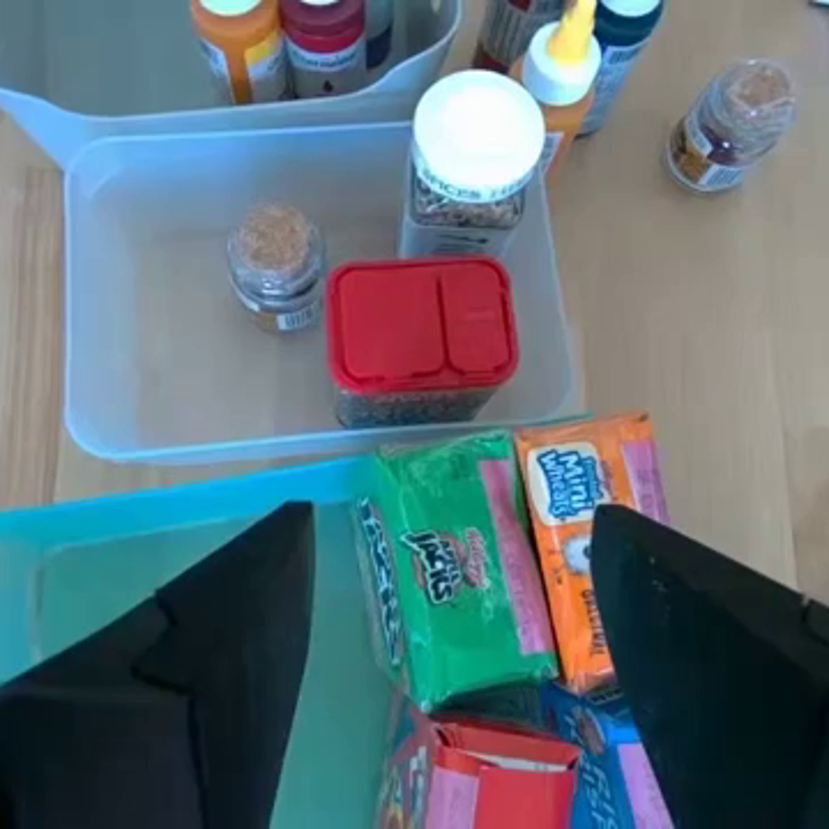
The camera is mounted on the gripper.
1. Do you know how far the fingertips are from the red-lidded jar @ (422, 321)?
About 15.9 cm
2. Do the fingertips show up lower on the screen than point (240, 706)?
No
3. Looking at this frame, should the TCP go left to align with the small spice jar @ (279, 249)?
Yes
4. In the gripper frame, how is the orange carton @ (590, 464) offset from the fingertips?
Right by 4.5 cm, down by 3.2 cm, forward by 9.4 cm
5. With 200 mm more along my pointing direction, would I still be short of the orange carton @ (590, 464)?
No
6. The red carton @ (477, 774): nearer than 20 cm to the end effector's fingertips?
Yes
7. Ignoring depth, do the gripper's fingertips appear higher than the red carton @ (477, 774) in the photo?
Yes
